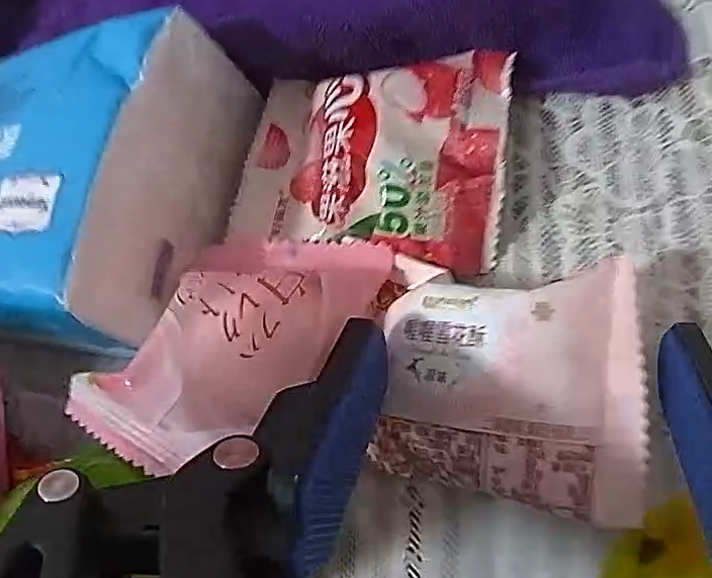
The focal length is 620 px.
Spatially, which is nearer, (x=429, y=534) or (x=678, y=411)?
(x=678, y=411)

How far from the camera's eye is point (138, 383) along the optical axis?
113 mm

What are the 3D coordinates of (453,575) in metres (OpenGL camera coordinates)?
(0.017, -0.062, -0.123)

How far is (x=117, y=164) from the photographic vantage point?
138 millimetres

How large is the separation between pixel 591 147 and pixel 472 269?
4.5cm

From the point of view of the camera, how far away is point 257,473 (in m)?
0.077

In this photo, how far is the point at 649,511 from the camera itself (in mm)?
112

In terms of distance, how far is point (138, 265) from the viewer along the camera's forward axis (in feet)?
0.474

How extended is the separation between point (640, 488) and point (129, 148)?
0.431 feet

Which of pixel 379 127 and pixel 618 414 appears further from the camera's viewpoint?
pixel 379 127

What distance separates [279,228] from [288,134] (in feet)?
0.100

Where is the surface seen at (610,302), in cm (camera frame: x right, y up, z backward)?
(4.7, -0.3, -11.0)

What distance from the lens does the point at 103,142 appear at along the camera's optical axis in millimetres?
135

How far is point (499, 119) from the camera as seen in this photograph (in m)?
0.147

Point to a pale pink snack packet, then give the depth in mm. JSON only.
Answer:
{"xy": [517, 388], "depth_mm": 114}

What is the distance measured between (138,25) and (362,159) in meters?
0.073

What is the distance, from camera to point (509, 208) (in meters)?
0.151

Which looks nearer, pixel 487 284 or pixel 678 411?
pixel 678 411

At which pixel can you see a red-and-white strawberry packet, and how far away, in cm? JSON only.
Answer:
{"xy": [397, 156], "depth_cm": 14.3}
